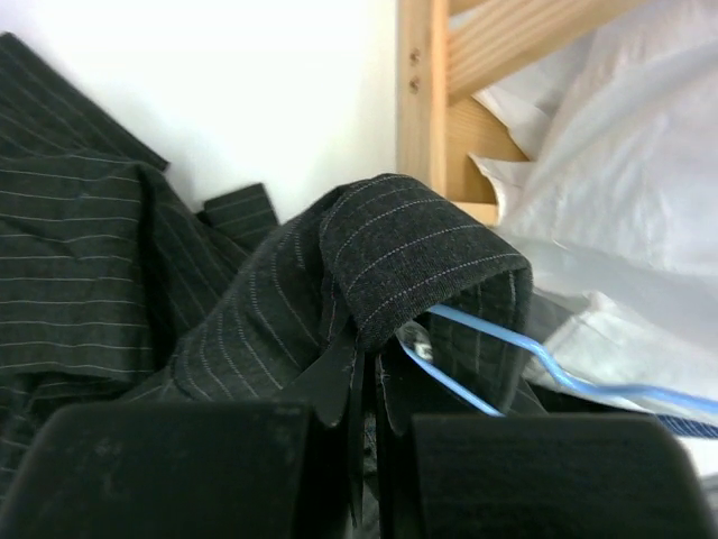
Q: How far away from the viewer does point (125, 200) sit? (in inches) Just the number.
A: 9.1
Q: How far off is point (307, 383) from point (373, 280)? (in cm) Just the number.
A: 3.2
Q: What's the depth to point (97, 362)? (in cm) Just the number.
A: 21.6
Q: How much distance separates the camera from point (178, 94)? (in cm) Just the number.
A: 29.4
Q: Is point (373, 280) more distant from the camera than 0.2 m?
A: no
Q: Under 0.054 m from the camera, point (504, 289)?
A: no
